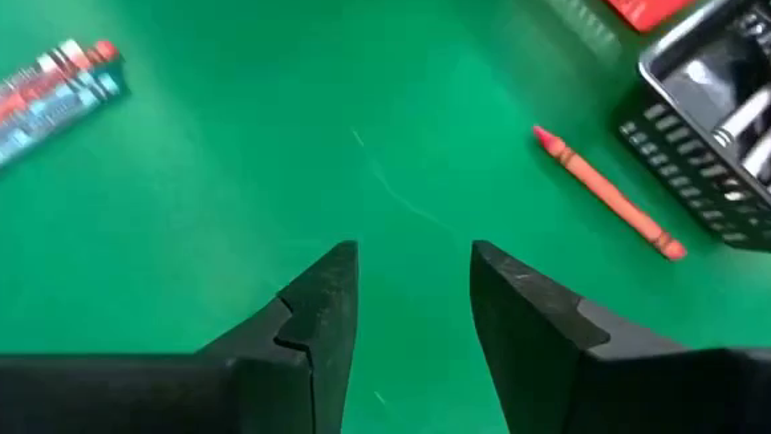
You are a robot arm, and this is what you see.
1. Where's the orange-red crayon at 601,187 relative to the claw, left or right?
right
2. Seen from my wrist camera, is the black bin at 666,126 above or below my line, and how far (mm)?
up by 16
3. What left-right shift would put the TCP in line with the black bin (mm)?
right by 113
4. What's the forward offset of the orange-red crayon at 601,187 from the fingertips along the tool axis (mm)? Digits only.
101
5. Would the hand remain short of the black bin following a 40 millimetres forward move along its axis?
Yes
